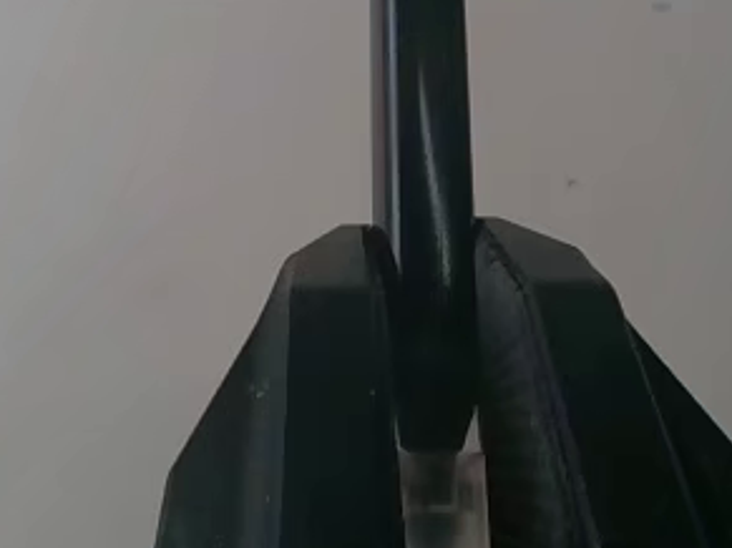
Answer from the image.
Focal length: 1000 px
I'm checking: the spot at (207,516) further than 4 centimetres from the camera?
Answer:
yes
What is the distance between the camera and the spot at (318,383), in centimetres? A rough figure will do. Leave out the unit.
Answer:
7
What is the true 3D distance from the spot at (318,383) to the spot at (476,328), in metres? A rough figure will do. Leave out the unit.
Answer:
0.03
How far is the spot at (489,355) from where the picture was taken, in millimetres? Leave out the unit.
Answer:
85
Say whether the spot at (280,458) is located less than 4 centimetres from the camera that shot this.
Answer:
no
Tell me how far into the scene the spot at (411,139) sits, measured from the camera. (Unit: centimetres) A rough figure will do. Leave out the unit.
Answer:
10
